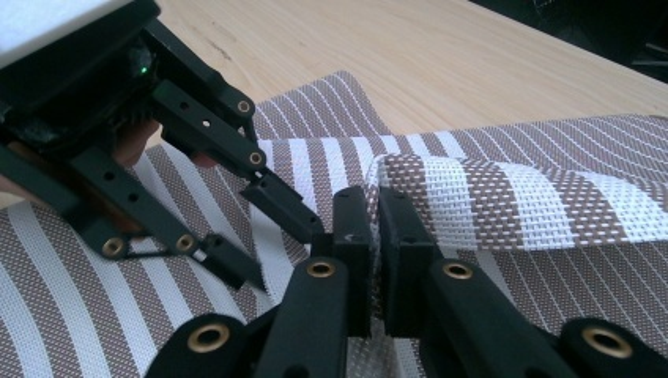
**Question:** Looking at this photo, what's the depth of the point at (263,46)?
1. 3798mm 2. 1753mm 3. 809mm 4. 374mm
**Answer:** 4

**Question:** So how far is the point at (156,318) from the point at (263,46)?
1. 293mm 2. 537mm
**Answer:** 1

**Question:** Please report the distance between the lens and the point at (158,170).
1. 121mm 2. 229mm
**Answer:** 2

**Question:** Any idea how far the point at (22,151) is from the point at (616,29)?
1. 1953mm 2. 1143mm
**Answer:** 1

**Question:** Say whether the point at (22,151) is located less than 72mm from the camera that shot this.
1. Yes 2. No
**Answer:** 2

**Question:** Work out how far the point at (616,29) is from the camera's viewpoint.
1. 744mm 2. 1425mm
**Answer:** 2

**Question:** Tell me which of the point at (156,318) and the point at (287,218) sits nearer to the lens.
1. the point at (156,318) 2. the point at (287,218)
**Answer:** 2

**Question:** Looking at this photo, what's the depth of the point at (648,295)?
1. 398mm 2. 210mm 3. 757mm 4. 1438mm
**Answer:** 2

